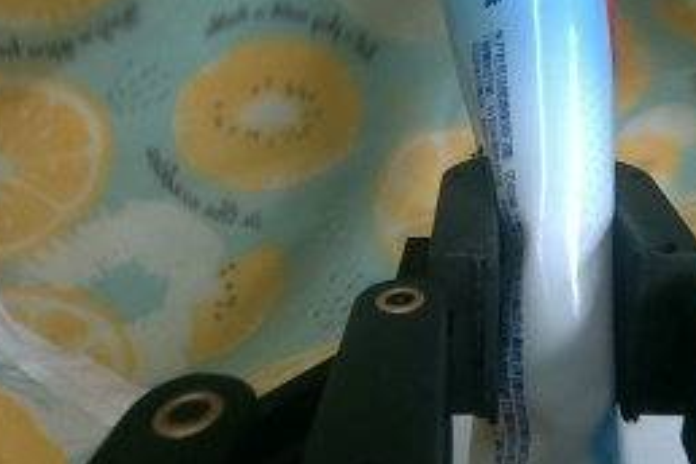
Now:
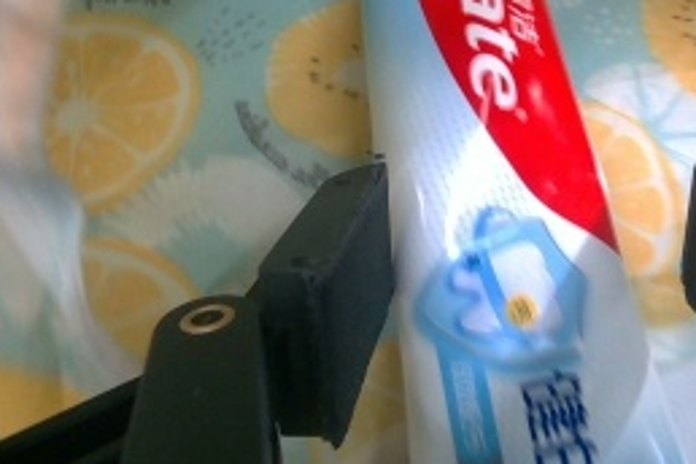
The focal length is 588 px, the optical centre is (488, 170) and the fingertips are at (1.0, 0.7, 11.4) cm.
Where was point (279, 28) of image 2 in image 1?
[183, 76]
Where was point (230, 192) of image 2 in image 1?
[148, 233]
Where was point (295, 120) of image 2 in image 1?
[203, 162]
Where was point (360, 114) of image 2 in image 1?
[262, 152]
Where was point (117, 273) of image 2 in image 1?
[44, 315]
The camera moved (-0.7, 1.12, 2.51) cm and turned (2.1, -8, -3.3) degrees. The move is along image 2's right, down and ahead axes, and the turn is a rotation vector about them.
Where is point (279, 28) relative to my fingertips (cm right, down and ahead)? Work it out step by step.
Match in image 1: (183, 76)
Lens distortion: small
Without the rotation = (183, 76) rotated by (-2.1, 8, 3.3) degrees = (287, 89)
Parallax in y = 89 - 28 = 61 px
Pixels from centre = 89 - 170 = -81 px
Depth = (focal length · move down - pixels from centre · move ahead) / parallax = (588 · 1.12 - (-81) · 2.51) / 61 = (658.56 - (-203.31)) / 61 = 861.87 / 61 = 14.1 cm
Right of the camera = (x - centre x) · depth / focal length = (279 - 488) · 14.1 / 588 = -5.0 cm
Down from the camera = (y - centre y) · depth / focal length = (28 - 170) · 14.1 / 588 = -3.4 cm
From the fingertips = (right, down, depth) - fingertips = (-5.0, -3.4, 14.1) - (1.0, 0.7, 11.4) = (-6.0, -4.1, 2.7) cm
Is that point where the fingertips would close? no
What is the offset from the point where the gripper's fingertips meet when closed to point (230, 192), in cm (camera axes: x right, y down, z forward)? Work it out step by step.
Match in image 1: (148, 233)
Lens distortion: small
Without the rotation = (148, 233) rotated by (-2.1, 8, 3.3) degrees = (246, 234)
Parallax in y = 234 - 192 = 42 px
Pixels from centre = 234 - 170 = 64 px
Depth = (focal length · move down - pixels from centre · move ahead) / parallax = (588 · 1.12 - 64 · 2.51) / 42 = (658.56 - 160.64) / 42 = 497.92 / 42 = 11.9 cm
Right of the camera = (x - centre x) · depth / focal length = (230 - 488) · 11.9 / 588 = -5.2 cm
Down from the camera = (y - centre y) · depth / focal length = (192 - 170) · 11.9 / 588 = 0.4 cm
From the fingertips = (right, down, depth) - fingertips = (-5.2, 0.4, 11.9) - (1.0, 0.7, 11.4) = (-6.2, -0.3, 0.5) cm
Is that point where the fingertips would close? no
